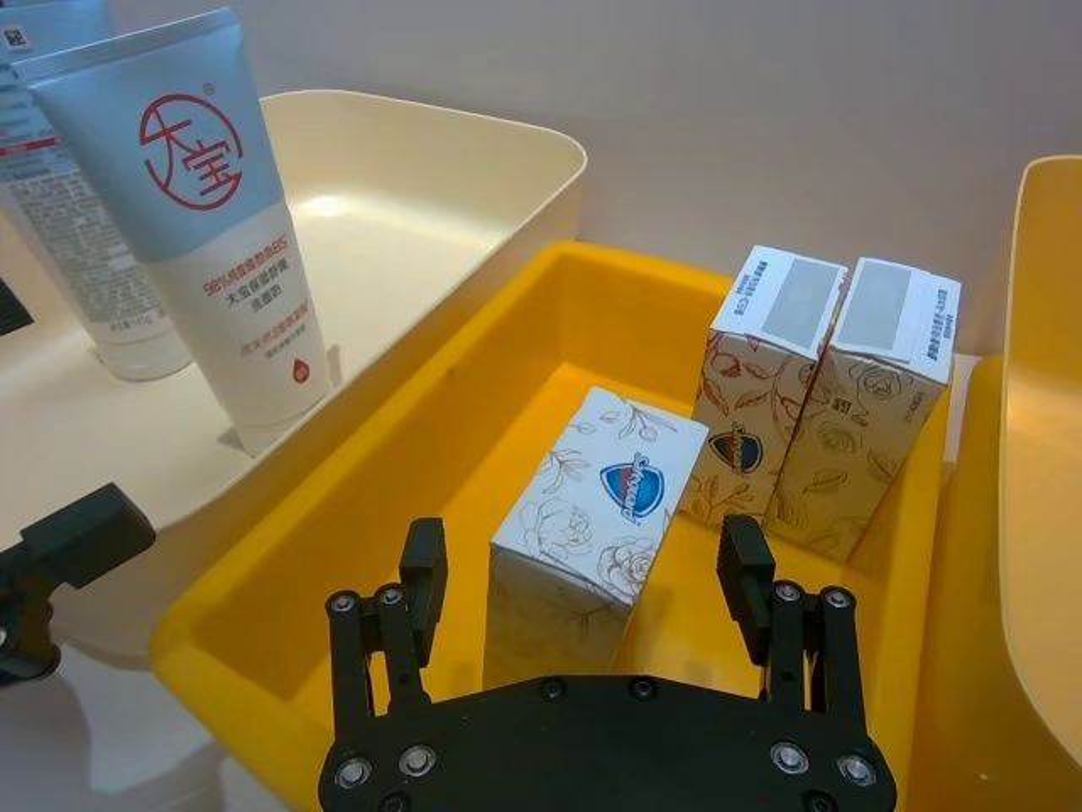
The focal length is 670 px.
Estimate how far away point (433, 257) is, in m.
0.449
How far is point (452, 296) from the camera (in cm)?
27.3
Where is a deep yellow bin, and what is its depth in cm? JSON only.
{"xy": [452, 447], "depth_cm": 27.2}
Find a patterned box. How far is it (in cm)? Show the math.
Pixel: (577, 545)
Opposite edges: (506, 519), (646, 577)
Size in the image = √((646 − 506)² + (577 − 519)²) = 152 px
Actual size ≈ 3.5 cm
Depth = focal length × actual size / size in the image = 670 × 3.5 / 152 = 15.4 cm
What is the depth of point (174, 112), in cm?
22.0
